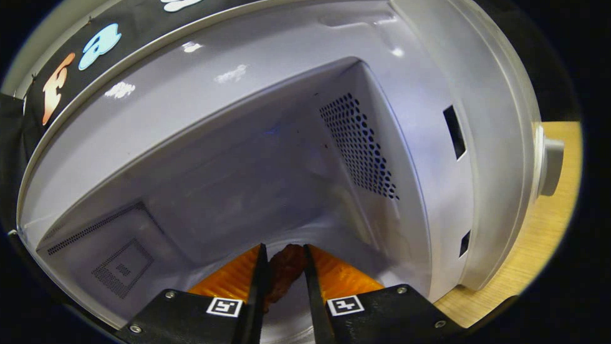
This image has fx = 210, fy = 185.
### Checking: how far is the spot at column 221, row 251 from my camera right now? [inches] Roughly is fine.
About 11 in from the camera.

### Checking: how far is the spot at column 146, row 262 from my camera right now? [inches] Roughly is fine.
About 8 in from the camera.

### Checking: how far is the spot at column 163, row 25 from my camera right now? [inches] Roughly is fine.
About 12 in from the camera.

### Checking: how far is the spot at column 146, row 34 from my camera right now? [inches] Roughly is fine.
About 12 in from the camera.

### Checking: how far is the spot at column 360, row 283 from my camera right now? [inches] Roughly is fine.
About 3 in from the camera.

